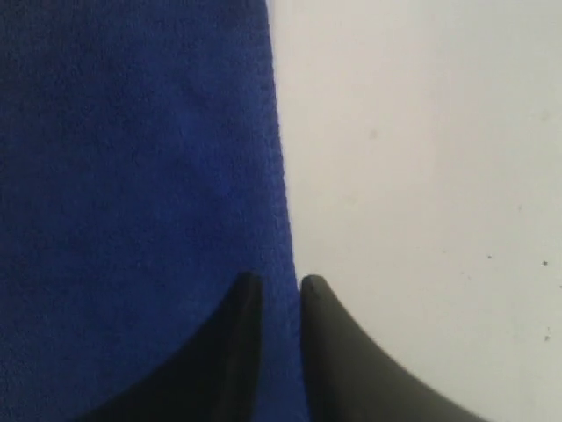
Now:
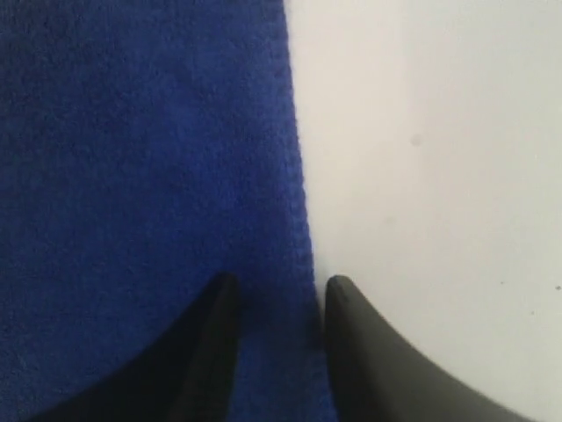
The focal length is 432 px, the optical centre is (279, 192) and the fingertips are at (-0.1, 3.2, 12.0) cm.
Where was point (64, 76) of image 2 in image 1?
[90, 82]
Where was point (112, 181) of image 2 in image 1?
[127, 170]
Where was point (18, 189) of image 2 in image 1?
[47, 172]
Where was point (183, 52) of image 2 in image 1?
[188, 67]
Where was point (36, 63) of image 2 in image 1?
[67, 71]
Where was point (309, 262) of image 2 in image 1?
[289, 245]
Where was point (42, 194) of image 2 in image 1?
[68, 177]
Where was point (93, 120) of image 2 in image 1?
[113, 118]
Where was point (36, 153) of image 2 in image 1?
[64, 144]
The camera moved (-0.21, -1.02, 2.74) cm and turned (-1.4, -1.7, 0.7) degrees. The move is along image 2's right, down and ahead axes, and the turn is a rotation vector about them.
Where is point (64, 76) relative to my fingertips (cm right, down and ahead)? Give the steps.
Same point in image 1: (90, 82)
Lens distortion: small
Without the rotation = (90, 82) rotated by (1.4, 1.7, -0.7) degrees = (103, 74)
Disparity in x = 103 - 64 = 39 px
Pixels from centre = 103 - 279 = -176 px
Depth = (focal length × move right - pixels from centre × move ahead) / disparity = (432 × (-0.21) - (-176) × 2.74) / 39 = (-90.72 - (-482.24)) / 39 = 391.52 / 39 = 10.0 cm
Right of the camera = (x - centre x) × depth / focal length = (64 - 279) × 10.0 / 432 = -5.0 cm
Down from the camera = (y - centre y) × depth / focal length = (76 - 192) × 10.0 / 432 = -2.7 cm
Offset = (right, down, depth) - fingertips = (-5.0, -2.7, 10.0) - (-0.1, 3.2, 12.0) = (-4.9, -5.9, -2.0) cm
Would closing now pinch that exact spot? no
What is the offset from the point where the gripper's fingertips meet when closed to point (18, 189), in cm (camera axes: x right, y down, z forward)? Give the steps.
Same point in image 1: (47, 172)
Lens distortion: small
Without the rotation = (47, 172) rotated by (1.4, 1.7, -0.7) degrees = (63, 165)
Disparity in x = 63 - 18 = 45 px
Pixels from centre = 63 - 279 = -216 px
Depth = (focal length × move right - pixels from centre × move ahead) / disparity = (432 × (-0.21) - (-216) × 2.74) / 45 = (-90.72 - (-591.84)) / 45 = 501.12 / 45 = 11.1 cm
Right of the camera = (x - centre x) × depth / focal length = (18 - 279) × 11.1 / 432 = -6.7 cm
Down from the camera = (y - centre y) × depth / focal length = (189 - 192) × 11.1 / 432 = -0.1 cm
Offset = (right, down, depth) - fingertips = (-6.7, -0.1, 11.1) - (-0.1, 3.2, 12.0) = (-6.6, -3.3, -0.9) cm
Would closing now pinch that exact spot? no
